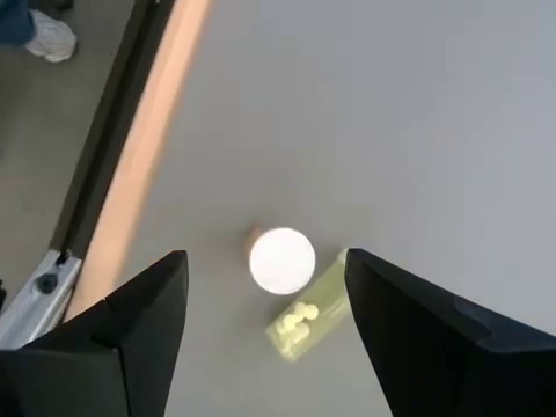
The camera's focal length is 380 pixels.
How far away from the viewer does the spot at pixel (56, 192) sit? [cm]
About 96.9 centimeters.
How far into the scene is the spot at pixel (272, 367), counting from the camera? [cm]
I'd say 20.5 centimeters.
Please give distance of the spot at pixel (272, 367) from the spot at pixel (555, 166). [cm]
Around 20.0 centimeters, point to point.
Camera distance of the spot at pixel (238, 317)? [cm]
Its depth is about 20.3 centimeters.
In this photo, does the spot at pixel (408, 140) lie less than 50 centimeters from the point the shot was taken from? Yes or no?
Yes
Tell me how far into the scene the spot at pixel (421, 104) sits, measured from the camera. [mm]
222 millimeters, roughly.
